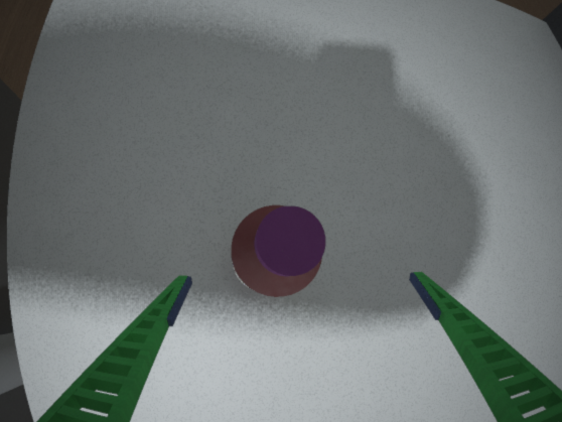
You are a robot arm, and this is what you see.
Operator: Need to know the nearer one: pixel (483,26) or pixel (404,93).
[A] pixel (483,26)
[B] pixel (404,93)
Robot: B
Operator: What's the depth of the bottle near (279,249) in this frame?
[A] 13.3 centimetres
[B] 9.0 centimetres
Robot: A
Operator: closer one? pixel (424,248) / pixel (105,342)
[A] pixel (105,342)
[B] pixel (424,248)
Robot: A
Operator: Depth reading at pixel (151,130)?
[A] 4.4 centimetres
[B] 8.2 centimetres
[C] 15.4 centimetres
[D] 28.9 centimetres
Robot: D
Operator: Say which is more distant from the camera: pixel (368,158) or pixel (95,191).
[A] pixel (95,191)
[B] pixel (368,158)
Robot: B
